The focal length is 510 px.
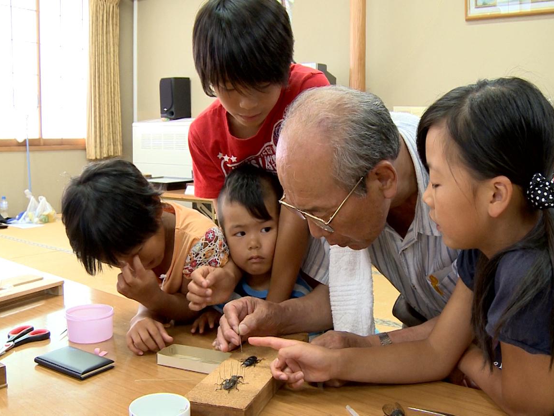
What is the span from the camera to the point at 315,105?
105 centimetres

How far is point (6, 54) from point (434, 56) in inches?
178

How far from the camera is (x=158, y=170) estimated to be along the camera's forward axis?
5.63m

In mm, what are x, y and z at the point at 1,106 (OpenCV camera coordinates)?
(-3010, -1106, 5726)

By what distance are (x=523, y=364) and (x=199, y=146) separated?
3.88 feet

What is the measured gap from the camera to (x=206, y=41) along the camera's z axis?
130cm

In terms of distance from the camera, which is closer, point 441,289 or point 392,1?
point 441,289

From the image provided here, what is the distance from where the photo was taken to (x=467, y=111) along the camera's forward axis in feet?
2.71

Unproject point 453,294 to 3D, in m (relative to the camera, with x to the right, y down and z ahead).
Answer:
(0.35, 0.17, 1.01)

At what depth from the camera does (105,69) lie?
21.1 feet

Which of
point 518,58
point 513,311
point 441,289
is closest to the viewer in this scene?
point 513,311

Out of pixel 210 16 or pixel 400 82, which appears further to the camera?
pixel 400 82

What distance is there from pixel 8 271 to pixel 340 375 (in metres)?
1.24

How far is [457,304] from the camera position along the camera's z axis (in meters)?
0.99

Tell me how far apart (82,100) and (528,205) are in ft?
21.1

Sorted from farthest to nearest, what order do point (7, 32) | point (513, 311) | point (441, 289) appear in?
point (7, 32)
point (441, 289)
point (513, 311)

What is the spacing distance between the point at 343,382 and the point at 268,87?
75 centimetres

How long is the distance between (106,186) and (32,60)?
17.8 ft

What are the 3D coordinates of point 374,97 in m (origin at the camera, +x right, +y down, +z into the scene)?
(0.21, -0.24, 1.10)

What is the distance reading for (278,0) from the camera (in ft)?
4.81

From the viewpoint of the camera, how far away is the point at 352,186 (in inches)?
41.0

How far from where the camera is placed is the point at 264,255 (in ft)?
4.62

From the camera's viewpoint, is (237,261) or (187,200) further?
(187,200)
